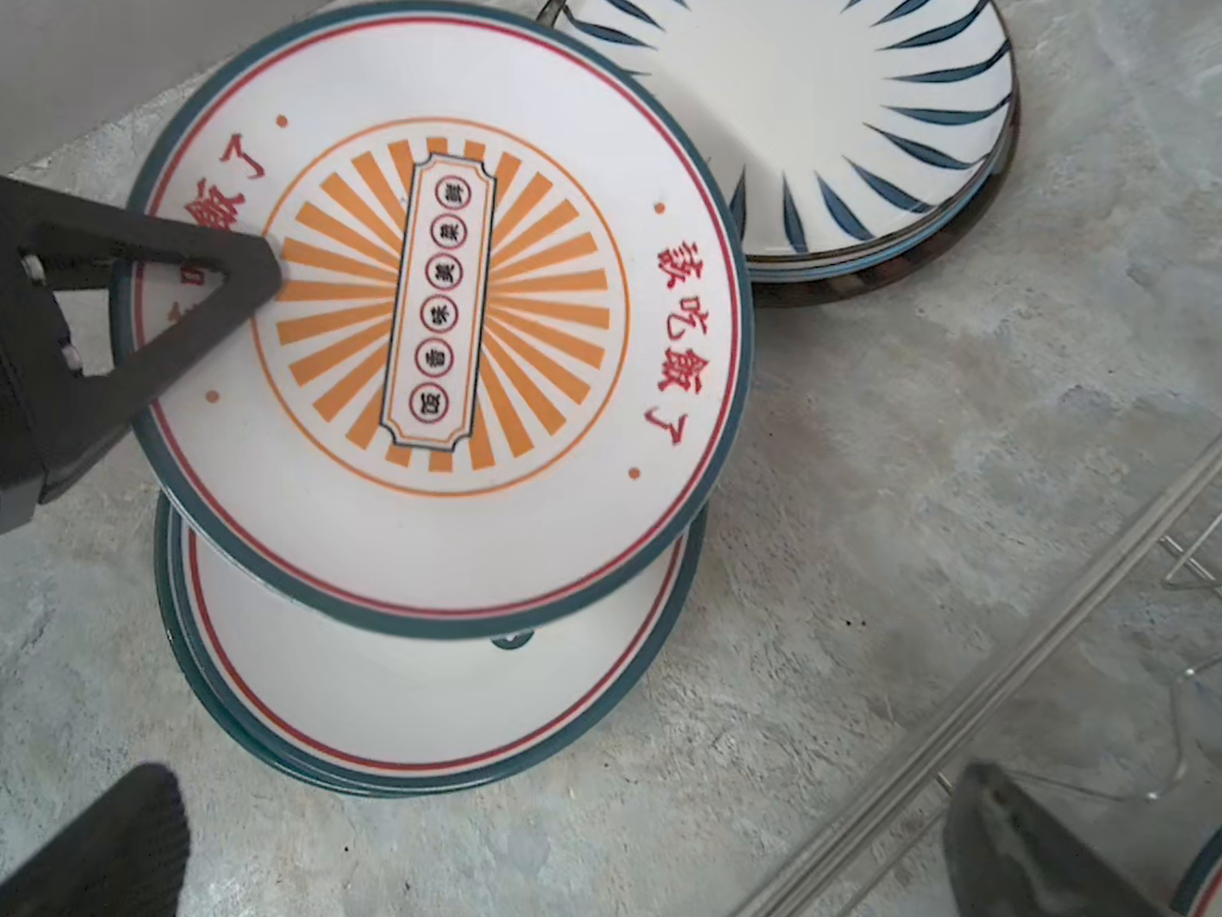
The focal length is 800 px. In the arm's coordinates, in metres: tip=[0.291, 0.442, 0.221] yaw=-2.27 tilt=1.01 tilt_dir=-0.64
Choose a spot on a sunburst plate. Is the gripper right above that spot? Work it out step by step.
Sunburst plate: at (529, 350)
Where the gripper would land: (611, 845)
Gap right in the image ≈ -0.019 m
Gap up in the image ≈ 0.125 m
Image right, in the arm's axes = (cos(yaw), sin(yaw)) = (cos(-2.27), sin(-2.27)) = (-0.644, -0.765)
Image up, in the arm's axes = (-sin(yaw), cos(yaw)) = (0.765, -0.644)
Move = gap right · image right + gap up · image up = -0.019 · (-0.644, -0.765) + 0.125 · (0.765, -0.644) = (0.108, -0.066) m
Goal = tip + move = (0.291, 0.442) + (0.108, -0.066) = (0.399, 0.376) m
Length of the move = √(0.108² + (-0.066)²) = 0.127 m
Lined up (within 0.02 m)? 0.127 ≥ 0.02, so no
